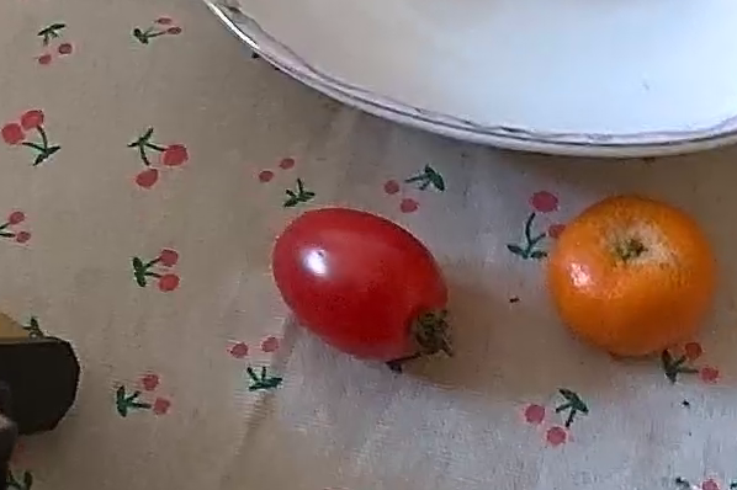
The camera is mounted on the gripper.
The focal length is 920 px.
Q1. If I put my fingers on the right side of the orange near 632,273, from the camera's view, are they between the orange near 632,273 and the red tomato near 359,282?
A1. no

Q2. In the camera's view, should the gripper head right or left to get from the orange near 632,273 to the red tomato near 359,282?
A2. left

